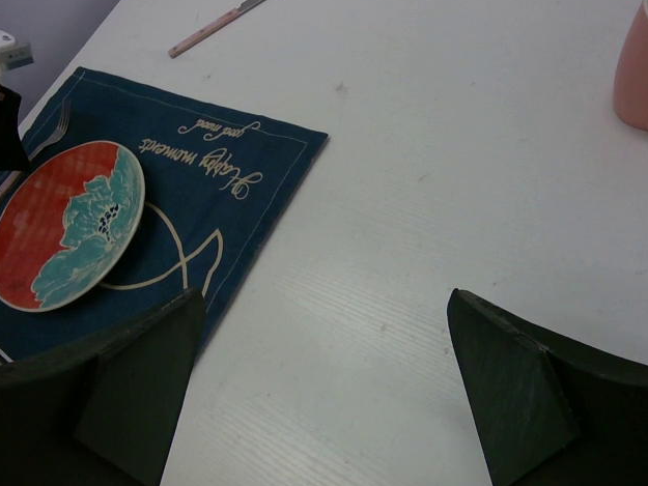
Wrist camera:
### Find the depth of the spot at 392,332. In centimetres, please. A rough figure will do.
34 centimetres.

### Find the depth of the spot at 481,11. In centimetres, please. A rough figure will do.
45 centimetres.

### Find the depth of the spot at 434,29. In centimetres, please. A rough figure will do.
45 centimetres.

### Find the depth of the spot at 468,81. In centimetres, please. A rough figure will do.
41 centimetres.

### Find the depth of the spot at 527,280. In centimetres, please. A rough figure will do.
32 centimetres.

### Find the depth of the spot at 160,435. In centimetres, please. A rough figure will do.
11 centimetres.

